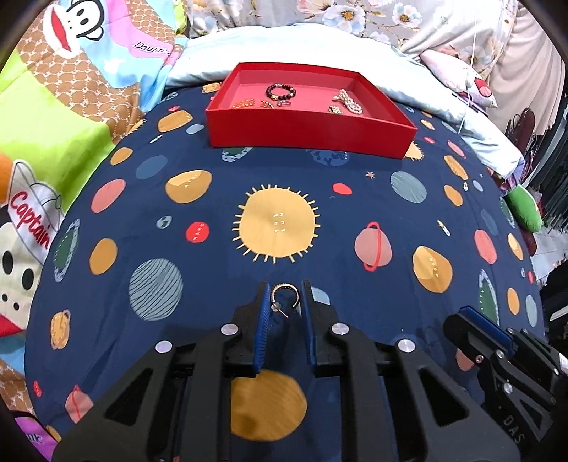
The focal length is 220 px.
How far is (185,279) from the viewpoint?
14.5 centimetres

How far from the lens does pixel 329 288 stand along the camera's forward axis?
0.150 metres

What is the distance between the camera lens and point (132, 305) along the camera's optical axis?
127 mm

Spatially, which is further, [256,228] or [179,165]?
[179,165]

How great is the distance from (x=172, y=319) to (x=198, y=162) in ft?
0.523

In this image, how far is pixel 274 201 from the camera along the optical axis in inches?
7.09

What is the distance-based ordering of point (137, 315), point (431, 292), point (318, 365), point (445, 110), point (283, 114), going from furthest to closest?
point (445, 110)
point (283, 114)
point (431, 292)
point (137, 315)
point (318, 365)

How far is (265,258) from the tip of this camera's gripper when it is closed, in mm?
36

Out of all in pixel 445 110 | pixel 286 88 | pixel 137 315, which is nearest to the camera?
pixel 137 315

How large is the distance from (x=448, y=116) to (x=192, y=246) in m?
0.619

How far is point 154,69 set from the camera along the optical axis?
0.980 feet

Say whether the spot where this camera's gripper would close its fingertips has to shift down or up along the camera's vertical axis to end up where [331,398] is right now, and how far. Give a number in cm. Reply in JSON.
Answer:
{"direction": "down", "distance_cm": 7.3}

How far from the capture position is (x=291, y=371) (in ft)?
0.383

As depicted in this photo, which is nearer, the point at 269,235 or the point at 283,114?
the point at 269,235

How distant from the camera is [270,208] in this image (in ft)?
0.585

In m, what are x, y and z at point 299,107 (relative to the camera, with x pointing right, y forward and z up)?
(0.024, 0.300, 0.191)

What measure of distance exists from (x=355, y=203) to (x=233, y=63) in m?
0.403

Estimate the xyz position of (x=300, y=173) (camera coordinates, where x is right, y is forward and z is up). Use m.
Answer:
(0.016, 0.212, 0.056)

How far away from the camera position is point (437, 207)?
20.6cm

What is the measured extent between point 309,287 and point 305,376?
0.061m

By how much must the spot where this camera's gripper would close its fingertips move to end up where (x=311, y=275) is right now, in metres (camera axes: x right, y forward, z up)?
(0.020, 0.024, 0.002)

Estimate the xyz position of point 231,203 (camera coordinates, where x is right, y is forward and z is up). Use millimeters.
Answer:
(-46, 185, 23)

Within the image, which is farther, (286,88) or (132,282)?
(286,88)

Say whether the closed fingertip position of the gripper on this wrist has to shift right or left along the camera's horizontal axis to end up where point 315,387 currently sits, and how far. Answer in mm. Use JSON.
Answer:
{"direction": "right", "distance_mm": 20}

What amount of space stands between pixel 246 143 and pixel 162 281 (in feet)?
0.547

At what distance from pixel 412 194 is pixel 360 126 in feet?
0.312

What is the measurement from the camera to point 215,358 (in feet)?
0.205
